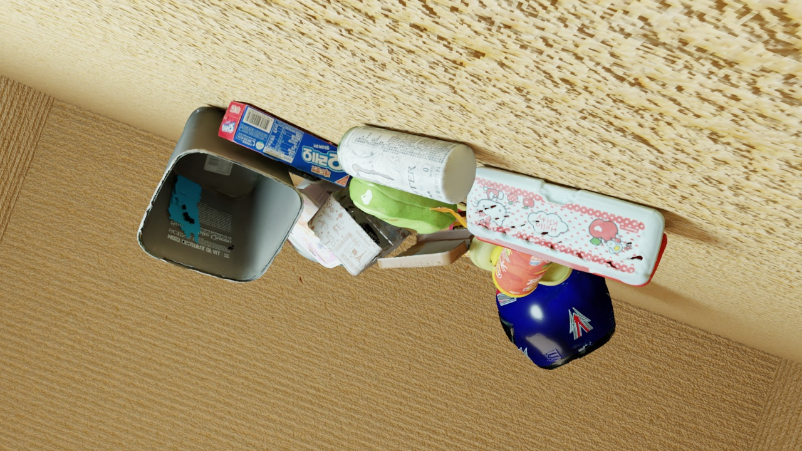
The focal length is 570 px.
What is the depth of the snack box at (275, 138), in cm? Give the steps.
Edge pixels: (221, 121), (348, 175)
Physical size ≈ 20.6 cm
Apparent size = sqrt((348 - 221)^2 + (175 - 121)^2) = 138 px
Depth = focal length * physical size / apparent size = 570 * 20.6 / 138 = 85.1 cm
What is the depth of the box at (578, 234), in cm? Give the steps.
Edge pixels: (467, 197), (663, 253)
Physical size ≈ 21.3 cm
Apparent size = sqrt((663 - 467)^2 + (253 - 197)^2) = 204 px
Depth = focal length * physical size / apparent size = 570 * 21.3 / 204 = 59.5 cm
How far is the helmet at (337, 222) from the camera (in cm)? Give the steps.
Edge pixels: (297, 185), (397, 239)
Physical size ≈ 24.5 cm
Apparent size = sqrt((397 - 297)^2 + (239 - 185)^2) = 114 px
Depth = focal length * physical size / apparent size = 570 * 24.5 / 114 = 122.5 cm
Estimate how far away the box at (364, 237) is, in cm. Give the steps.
Edge pixels: (325, 200), (390, 253)
Physical size ≈ 14.4 cm
Apparent size = sqrt((390 - 325)^2 + (253 - 200)^2) = 84 px
Depth = focal length * physical size / apparent size = 570 * 14.4 / 84 = 97.7 cm
